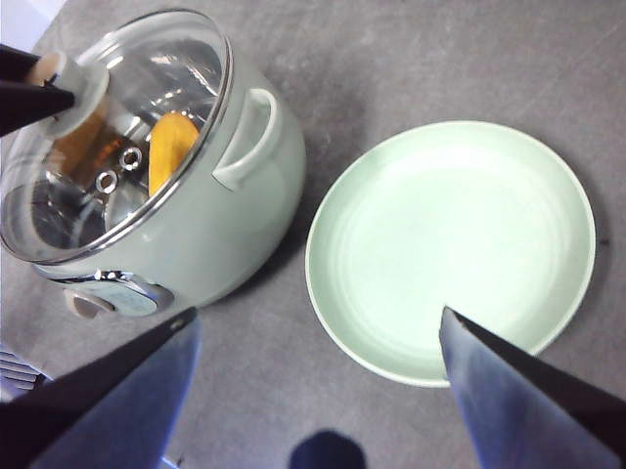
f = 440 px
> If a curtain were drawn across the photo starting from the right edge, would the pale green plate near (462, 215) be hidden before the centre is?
yes
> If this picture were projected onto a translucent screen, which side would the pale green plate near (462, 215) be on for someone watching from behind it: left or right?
left
